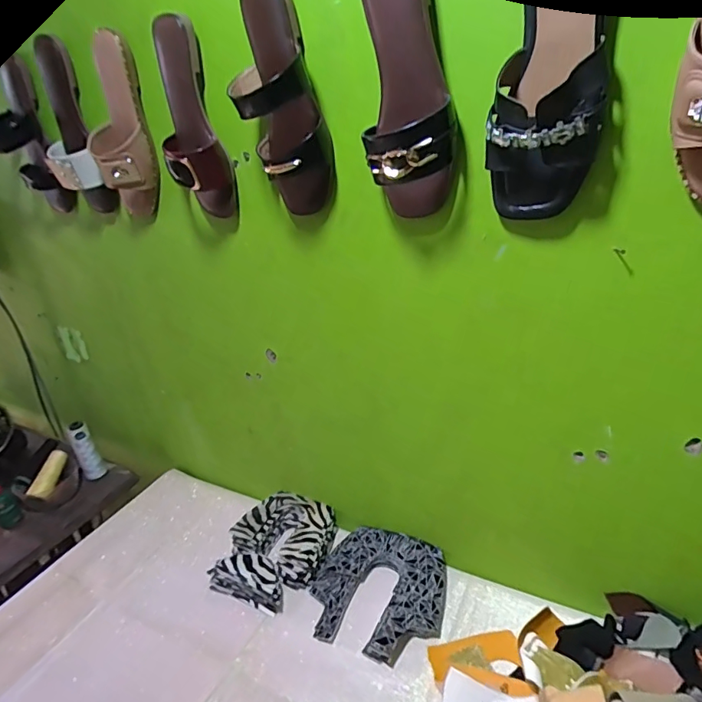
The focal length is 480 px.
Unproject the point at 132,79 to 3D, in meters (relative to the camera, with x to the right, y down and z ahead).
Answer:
(-0.301, -0.375, 0.664)

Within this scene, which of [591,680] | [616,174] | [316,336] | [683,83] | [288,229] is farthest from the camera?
[316,336]

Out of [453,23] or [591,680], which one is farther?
[591,680]

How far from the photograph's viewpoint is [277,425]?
2.882 feet

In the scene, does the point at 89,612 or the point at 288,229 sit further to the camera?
the point at 89,612

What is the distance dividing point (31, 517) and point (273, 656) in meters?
0.67

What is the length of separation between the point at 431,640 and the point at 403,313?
45.1 cm

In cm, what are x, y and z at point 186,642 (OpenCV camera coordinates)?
(-24.6, 43.7, 72.1)

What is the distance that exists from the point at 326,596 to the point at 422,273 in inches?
20.22

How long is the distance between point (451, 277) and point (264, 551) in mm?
572

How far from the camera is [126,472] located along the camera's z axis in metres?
1.12

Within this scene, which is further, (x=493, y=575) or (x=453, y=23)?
(x=493, y=575)

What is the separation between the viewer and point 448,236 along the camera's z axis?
53.8cm

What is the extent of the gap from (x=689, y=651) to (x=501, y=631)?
22.3cm

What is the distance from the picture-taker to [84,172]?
762 millimetres

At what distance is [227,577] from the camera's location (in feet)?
2.50

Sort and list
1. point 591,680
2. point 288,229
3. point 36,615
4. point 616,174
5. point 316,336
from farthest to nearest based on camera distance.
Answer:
point 36,615
point 316,336
point 288,229
point 591,680
point 616,174

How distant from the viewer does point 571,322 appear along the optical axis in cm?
52.6

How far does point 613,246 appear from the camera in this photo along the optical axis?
460 mm

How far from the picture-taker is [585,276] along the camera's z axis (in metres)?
0.49

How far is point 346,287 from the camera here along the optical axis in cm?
63.6

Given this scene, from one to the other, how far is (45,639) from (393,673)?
53.7cm

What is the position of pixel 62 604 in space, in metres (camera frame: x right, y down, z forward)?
(-0.477, 0.419, 0.795)
